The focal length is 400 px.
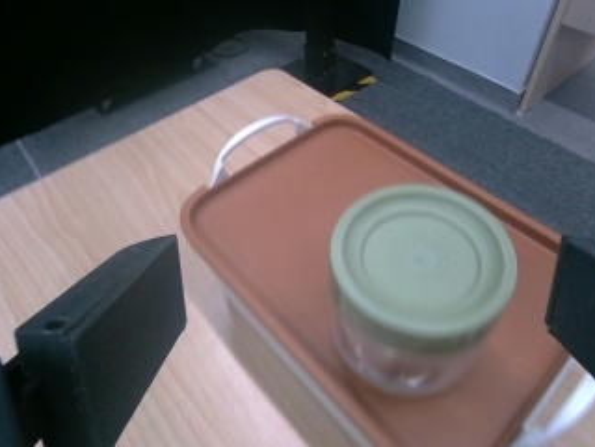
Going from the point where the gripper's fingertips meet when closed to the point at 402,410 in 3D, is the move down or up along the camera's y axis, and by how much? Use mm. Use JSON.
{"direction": "down", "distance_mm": 108}

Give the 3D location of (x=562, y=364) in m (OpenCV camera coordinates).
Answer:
(0.178, 0.094, 0.256)

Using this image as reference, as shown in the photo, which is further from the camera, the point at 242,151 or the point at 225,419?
the point at 242,151

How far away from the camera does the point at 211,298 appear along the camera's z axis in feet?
1.47

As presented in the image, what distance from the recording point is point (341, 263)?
199 mm

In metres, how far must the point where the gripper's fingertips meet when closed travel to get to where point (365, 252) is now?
0.10

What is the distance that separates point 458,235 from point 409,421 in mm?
122

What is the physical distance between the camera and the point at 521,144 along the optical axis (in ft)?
5.20

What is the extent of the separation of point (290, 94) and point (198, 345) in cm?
47.3

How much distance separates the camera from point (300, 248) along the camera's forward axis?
0.34m

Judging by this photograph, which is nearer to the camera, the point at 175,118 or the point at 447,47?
the point at 175,118

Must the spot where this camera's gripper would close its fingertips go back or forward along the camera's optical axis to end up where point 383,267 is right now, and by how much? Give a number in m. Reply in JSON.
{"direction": "forward", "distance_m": 0.090}

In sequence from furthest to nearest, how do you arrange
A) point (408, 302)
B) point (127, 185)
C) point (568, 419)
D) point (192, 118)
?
1. point (192, 118)
2. point (127, 185)
3. point (568, 419)
4. point (408, 302)

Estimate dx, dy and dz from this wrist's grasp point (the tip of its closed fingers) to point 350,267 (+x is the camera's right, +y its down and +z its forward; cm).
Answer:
(0.9, 1.3, 8.9)

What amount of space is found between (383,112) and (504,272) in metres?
1.71

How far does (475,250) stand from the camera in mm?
202

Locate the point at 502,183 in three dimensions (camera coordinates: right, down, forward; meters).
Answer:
(0.770, -0.150, 1.453)

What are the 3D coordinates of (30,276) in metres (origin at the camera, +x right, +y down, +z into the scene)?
(-0.308, 0.062, 0.491)

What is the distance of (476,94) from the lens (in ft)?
5.96

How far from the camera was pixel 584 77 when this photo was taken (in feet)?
6.17

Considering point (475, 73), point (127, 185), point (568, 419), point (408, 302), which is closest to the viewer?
point (408, 302)

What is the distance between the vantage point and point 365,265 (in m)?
0.20

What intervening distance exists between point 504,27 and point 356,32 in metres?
0.71

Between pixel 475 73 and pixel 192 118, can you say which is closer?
pixel 192 118

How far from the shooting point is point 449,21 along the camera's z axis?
1738mm

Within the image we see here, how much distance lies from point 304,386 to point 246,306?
13.1 cm

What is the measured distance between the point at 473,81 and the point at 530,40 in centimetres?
32.1
